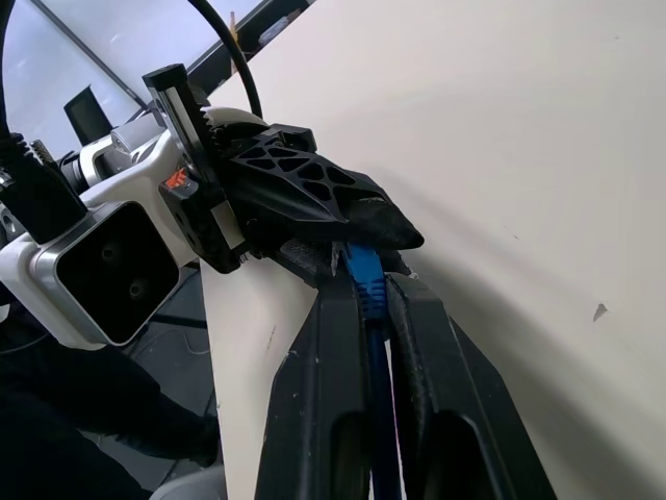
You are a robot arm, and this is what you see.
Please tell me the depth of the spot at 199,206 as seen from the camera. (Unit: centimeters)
14.4

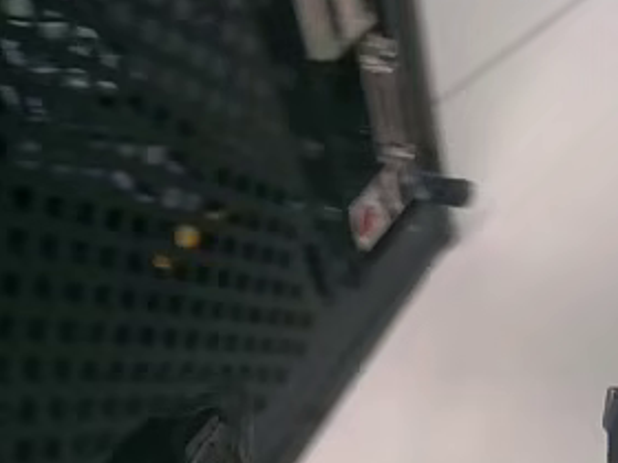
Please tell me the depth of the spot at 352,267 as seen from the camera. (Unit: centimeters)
25.7

